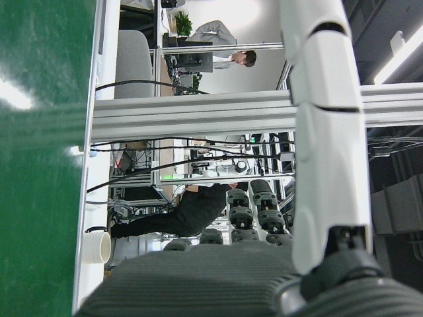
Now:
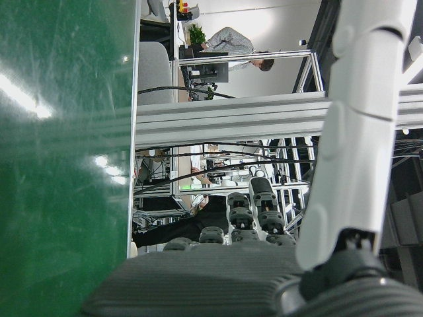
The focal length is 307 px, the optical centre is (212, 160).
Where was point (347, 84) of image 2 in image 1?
moved
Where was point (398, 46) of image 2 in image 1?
moved
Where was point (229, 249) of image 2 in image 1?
on the gripper
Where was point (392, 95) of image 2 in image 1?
moved
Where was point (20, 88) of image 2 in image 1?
out of view
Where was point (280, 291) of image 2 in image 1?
on the gripper
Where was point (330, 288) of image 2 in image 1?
on the gripper
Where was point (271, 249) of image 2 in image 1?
on the gripper
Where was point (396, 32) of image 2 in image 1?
moved
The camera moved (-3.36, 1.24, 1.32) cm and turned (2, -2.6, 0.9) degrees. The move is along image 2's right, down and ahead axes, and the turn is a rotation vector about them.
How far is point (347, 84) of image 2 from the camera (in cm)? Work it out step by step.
Match in image 1: it moved, so can't triangulate
Depth by eye ≈ 6.1 cm
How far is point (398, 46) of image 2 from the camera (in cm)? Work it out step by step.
Match in image 1: it moved, so can't triangulate
Depth by eye ≈ 5.8 cm
